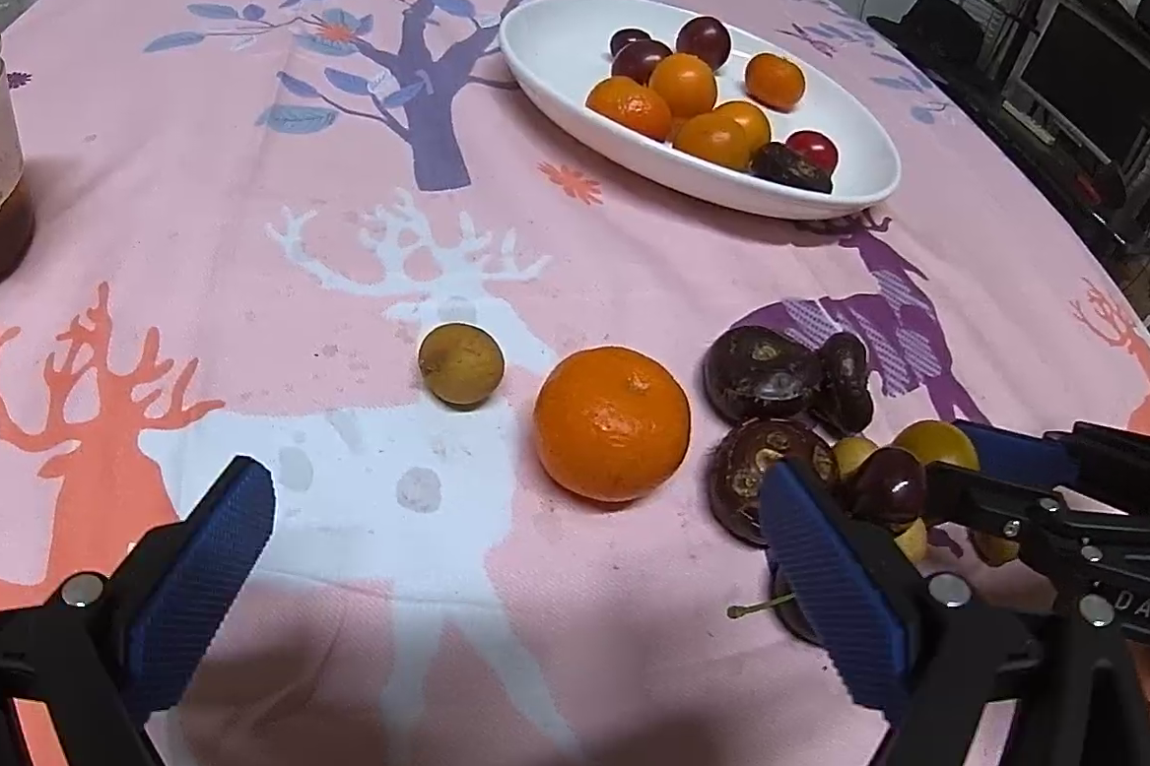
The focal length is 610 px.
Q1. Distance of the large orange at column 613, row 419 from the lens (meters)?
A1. 0.153

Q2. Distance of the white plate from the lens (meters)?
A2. 0.369

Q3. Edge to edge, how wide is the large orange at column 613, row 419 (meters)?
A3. 0.043

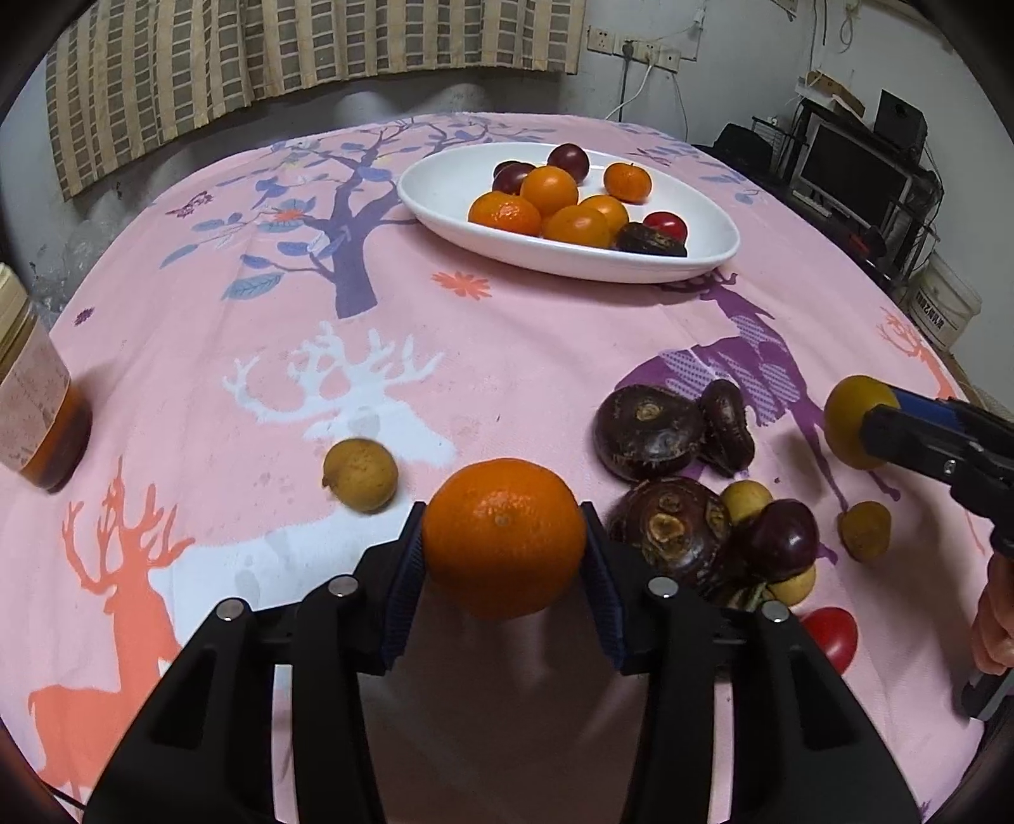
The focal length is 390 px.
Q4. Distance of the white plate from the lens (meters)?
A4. 0.263

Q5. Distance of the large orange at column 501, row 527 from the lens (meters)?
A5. 0.091

